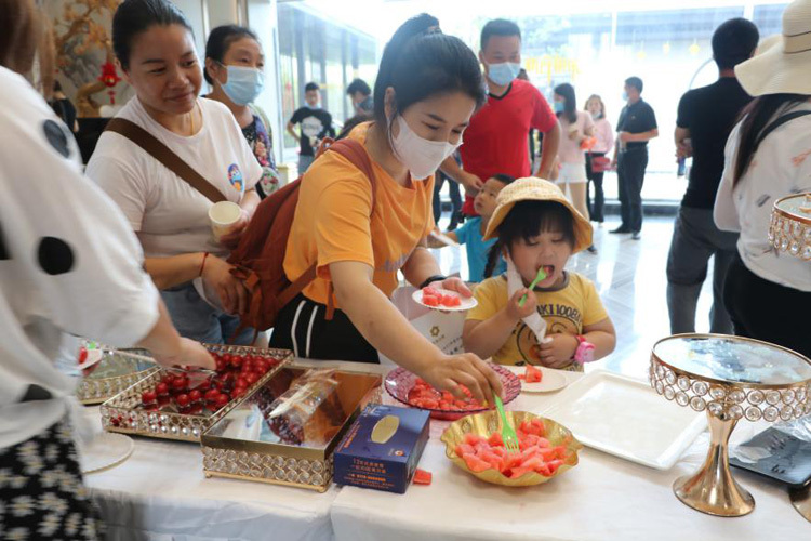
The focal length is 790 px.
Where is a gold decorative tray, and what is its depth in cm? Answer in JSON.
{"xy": [169, 407], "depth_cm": 151.5}
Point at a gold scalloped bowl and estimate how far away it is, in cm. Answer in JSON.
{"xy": [494, 425], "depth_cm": 148.7}
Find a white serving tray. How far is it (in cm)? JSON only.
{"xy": [626, 418], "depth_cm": 156.9}
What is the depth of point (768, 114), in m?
1.995
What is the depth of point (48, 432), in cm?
109.8
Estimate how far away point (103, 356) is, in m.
1.775
